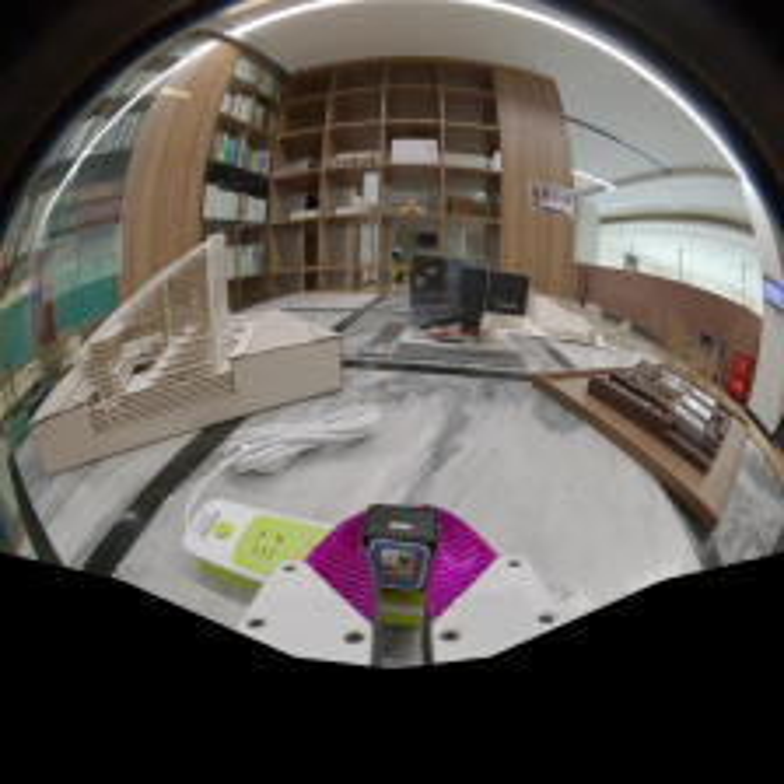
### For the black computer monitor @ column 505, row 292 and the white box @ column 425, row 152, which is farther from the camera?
The white box

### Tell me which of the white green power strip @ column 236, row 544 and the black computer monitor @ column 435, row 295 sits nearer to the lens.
The white green power strip

